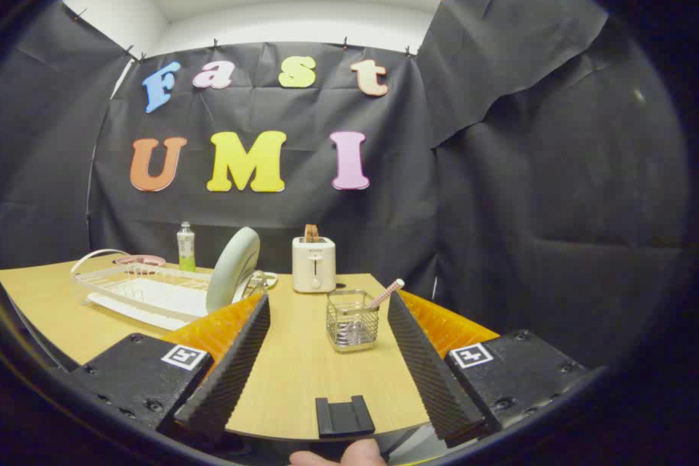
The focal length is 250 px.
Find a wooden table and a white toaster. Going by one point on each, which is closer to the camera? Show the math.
Wooden table: at (301, 368), depth ≈ 25.0 cm
White toaster: at (313, 263), depth ≈ 64.2 cm
Depths: 25.0 < 64.2
Closer to the camera: wooden table
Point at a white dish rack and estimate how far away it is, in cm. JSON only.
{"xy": [153, 294], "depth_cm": 43.2}
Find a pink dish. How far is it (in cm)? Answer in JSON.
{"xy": [140, 259], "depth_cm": 73.1}
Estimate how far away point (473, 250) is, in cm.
76.8
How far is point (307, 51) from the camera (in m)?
1.124
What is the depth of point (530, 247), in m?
0.501
